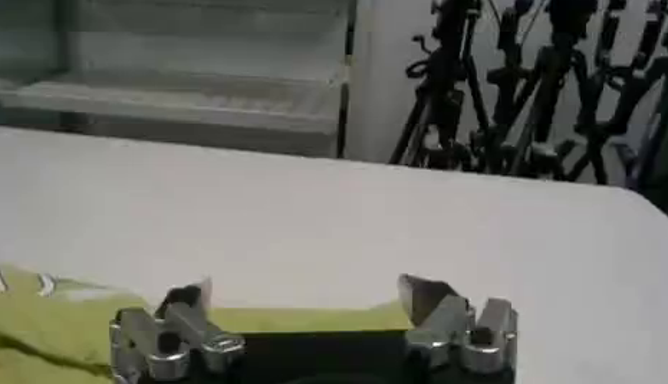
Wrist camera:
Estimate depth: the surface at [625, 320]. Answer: Approximately 396 millimetres
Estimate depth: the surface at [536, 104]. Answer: Approximately 1217 millimetres
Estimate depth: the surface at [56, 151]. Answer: Approximately 652 millimetres
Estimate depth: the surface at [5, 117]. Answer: Approximately 1240 millimetres
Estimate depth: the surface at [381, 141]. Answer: Approximately 1615 millimetres
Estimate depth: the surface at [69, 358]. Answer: Approximately 298 millimetres
